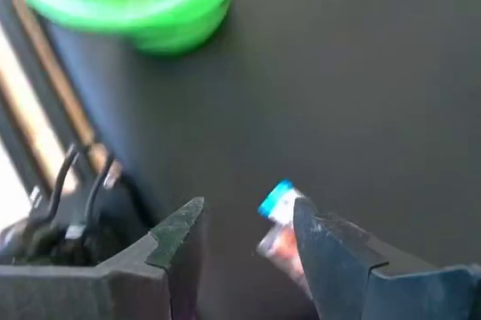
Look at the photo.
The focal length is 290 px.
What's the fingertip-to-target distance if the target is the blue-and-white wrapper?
about 18.5 cm
